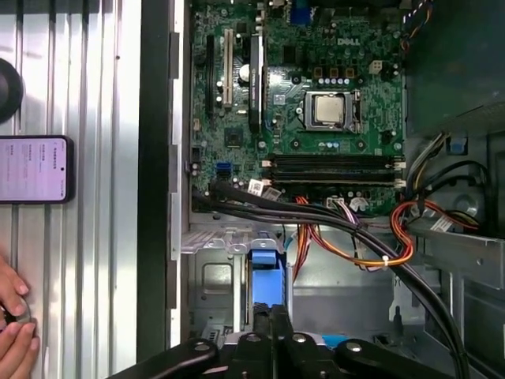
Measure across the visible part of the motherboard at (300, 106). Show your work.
Real size ≈ 24.3 cm
Edge pixels: (193, 103), (402, 110)
Size in pixels = √((402 - 193)² + (110 - 103)²) = 209 px
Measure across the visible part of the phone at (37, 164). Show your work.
Real size ≈ 7.8 cm
Edge pixels: (37, 136), (37, 203)
Size in pixels = 203 - 136 = 67 px
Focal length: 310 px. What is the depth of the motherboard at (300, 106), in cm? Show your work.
Depth = focal length × real size / size in pixels = 310 × 24.3 / 209 = 36.0 cm
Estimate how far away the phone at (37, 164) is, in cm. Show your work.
Depth = focal length × real size / size in pixels = 310 × 7.8 / 67 = 36.1 cm
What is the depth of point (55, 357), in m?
0.366
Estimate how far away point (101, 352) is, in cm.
36.7
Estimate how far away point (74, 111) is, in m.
0.372
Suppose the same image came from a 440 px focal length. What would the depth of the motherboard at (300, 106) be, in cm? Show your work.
Depth = focal length × real size / size in pixels = 440 × 24.3 / 209 = 51.2 cm
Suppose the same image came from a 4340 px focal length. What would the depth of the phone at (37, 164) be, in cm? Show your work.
Depth = focal length × real size / size in pixels = 4340 × 7.8 / 67 = 505.3 cm
